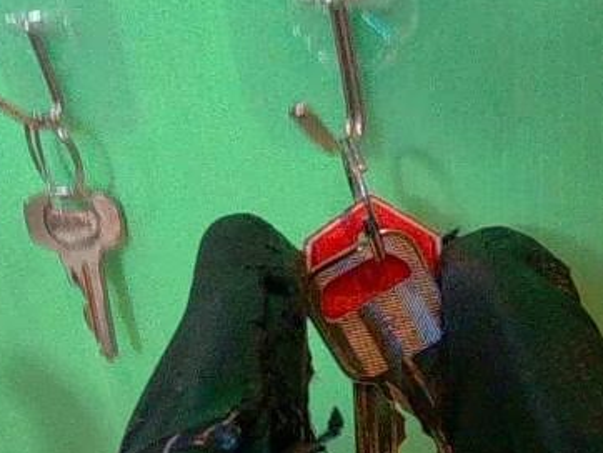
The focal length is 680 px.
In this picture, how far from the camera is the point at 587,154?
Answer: 10.9 cm
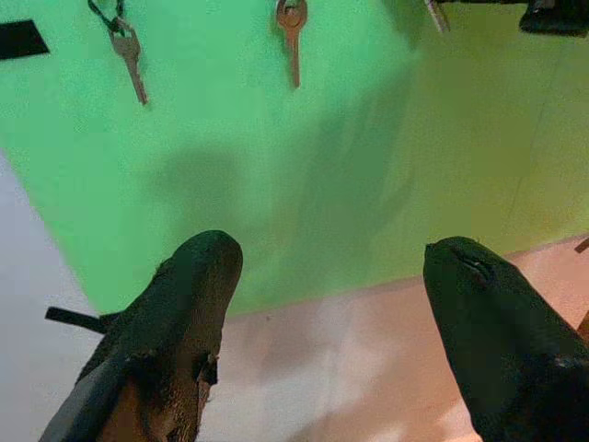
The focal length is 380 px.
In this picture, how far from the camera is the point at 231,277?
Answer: 9.6 cm
